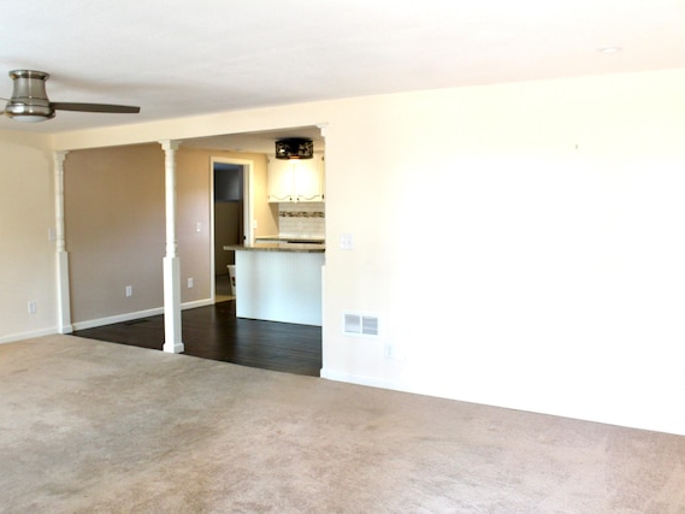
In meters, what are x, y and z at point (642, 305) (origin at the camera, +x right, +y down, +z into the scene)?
(1.85, 0.30, 3.62)

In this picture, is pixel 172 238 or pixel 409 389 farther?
pixel 172 238

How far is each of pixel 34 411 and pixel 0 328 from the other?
8.08 feet

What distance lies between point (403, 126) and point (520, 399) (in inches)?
81.7

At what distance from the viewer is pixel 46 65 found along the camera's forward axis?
3271 mm

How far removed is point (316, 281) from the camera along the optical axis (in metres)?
6.80

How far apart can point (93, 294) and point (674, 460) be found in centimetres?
599

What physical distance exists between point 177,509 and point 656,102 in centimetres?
346

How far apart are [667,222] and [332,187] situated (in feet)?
7.54

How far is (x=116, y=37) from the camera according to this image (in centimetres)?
279

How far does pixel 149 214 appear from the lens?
24.3 ft

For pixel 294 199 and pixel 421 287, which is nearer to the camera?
pixel 421 287

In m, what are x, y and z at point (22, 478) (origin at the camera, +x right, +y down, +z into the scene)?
(-1.64, 1.13, 2.95)

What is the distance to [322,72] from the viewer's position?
3545 mm

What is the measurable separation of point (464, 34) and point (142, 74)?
195 cm

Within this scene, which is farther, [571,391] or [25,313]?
[25,313]

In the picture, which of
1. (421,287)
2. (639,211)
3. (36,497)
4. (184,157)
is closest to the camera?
(36,497)

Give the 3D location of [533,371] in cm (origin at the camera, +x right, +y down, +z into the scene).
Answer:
(128, 77, 392)

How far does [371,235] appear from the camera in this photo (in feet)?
14.6

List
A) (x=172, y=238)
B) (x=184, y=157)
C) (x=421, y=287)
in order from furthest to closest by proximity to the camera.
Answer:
1. (x=184, y=157)
2. (x=172, y=238)
3. (x=421, y=287)

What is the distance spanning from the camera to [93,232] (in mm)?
6772

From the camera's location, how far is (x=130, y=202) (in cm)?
714

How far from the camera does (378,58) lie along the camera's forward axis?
321 cm
